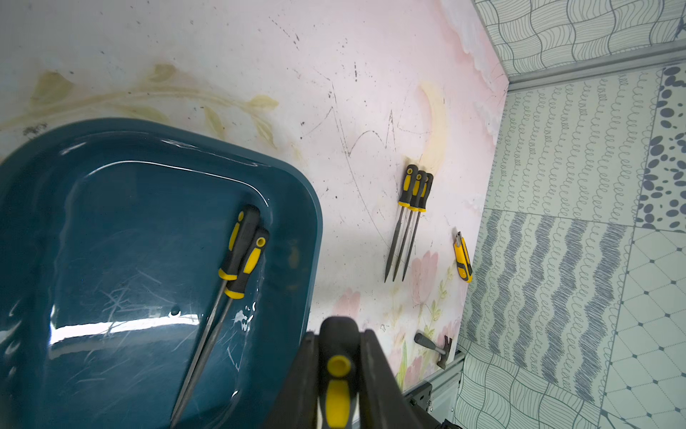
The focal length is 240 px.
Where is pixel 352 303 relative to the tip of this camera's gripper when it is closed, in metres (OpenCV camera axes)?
(0.020, 0.074, 0.242)

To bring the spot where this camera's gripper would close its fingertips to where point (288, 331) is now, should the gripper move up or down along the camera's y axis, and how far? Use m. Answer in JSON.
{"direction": "down", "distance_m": 0.049}

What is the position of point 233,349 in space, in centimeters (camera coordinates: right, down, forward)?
(-9.9, 12.5, 22.7)

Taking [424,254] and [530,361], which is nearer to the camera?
[424,254]

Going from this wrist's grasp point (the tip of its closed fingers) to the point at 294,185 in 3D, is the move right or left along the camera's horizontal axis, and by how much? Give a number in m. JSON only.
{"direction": "left", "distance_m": 0.035}

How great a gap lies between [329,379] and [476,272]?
754 millimetres

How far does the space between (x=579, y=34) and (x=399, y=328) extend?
27.03 inches

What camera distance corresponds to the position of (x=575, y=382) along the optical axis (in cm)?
52.3

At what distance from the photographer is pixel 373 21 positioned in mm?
297

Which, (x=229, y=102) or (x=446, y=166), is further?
(x=446, y=166)

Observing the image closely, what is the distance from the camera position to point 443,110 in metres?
0.44

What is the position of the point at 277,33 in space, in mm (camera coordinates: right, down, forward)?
(-55, -150, 220)

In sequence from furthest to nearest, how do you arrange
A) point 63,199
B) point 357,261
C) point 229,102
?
point 357,261 → point 229,102 → point 63,199

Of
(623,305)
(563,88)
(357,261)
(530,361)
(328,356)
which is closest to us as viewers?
(328,356)

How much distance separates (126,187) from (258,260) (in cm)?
10.7

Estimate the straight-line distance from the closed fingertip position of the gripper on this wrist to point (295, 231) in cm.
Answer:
12.8

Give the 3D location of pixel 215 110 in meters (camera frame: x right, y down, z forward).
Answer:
(-0.099, -0.074, 0.195)

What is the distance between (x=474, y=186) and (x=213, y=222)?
1.895 feet

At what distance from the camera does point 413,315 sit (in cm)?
45.8

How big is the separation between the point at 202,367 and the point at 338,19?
1.135ft

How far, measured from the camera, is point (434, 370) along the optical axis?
0.56 meters

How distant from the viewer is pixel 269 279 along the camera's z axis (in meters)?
0.23

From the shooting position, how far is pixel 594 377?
50.5 cm

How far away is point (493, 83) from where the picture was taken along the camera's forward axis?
575 millimetres

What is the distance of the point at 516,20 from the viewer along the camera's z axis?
513mm

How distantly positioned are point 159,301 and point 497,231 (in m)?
0.77

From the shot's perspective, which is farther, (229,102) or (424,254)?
(424,254)
